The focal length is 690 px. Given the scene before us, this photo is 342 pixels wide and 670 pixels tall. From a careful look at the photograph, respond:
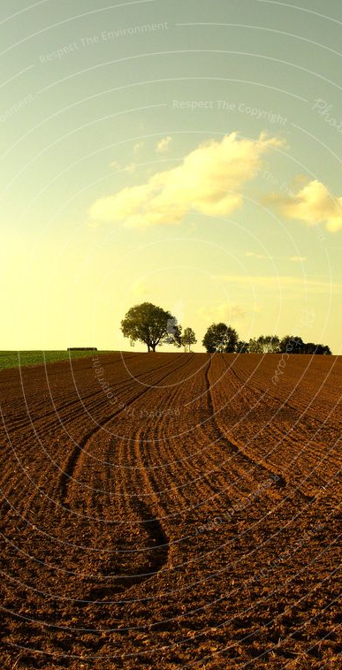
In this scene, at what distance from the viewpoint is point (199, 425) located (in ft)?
69.0

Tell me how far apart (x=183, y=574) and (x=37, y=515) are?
3.48 metres

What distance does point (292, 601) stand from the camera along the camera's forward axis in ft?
26.0

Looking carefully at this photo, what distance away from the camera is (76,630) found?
7.36 metres

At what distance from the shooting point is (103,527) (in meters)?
10.9

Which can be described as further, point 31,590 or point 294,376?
point 294,376

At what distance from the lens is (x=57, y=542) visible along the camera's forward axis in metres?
10.1

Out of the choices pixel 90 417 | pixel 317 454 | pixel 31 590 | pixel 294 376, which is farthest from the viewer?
pixel 294 376

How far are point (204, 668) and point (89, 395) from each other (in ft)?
81.4

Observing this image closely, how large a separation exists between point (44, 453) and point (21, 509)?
4.62 meters

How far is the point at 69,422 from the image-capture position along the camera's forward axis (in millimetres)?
21546

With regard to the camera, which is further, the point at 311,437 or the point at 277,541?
the point at 311,437

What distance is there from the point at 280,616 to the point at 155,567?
2.24 m

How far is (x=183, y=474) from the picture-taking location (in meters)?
14.4

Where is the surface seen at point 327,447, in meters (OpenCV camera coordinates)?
(3.95, 2.85, 17.27)

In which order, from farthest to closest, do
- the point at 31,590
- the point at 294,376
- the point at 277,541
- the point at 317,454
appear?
the point at 294,376 > the point at 317,454 > the point at 277,541 > the point at 31,590

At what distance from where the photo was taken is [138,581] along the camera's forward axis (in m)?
8.80

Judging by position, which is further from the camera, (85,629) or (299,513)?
(299,513)

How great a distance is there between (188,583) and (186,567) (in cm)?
59

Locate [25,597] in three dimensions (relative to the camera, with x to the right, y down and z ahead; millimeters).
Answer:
(-1752, 3160, 8201)

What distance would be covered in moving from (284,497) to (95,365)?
47.6 meters

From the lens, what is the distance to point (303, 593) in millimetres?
8123

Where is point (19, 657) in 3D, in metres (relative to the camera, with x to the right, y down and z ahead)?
(-1.52, 3.23, 6.83)
